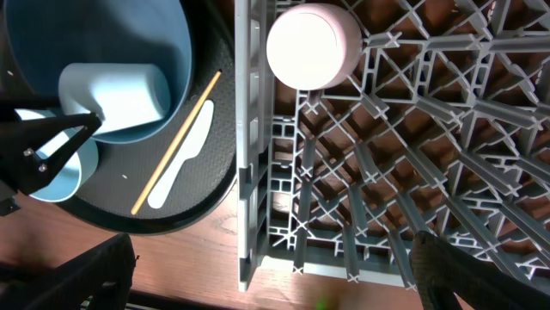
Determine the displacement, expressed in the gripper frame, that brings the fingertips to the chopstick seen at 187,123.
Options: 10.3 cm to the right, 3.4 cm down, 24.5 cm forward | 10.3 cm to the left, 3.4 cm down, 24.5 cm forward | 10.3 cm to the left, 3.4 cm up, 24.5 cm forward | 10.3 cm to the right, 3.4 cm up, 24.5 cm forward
10.3 cm to the left, 3.4 cm down, 24.5 cm forward
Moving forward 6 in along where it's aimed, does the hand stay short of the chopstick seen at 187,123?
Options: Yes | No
Yes
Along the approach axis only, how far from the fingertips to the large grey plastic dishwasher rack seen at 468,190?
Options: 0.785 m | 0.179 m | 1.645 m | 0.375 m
0.179 m
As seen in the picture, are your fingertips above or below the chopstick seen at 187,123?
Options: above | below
below
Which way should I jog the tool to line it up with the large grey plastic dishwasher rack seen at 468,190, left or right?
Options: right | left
right
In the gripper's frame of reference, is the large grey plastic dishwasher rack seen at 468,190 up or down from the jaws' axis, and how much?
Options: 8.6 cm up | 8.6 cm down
8.6 cm down
